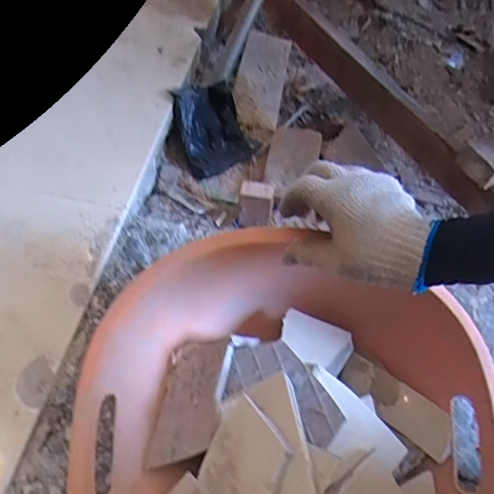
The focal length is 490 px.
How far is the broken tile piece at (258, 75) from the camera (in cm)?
106.4
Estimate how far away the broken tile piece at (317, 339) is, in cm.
56.1
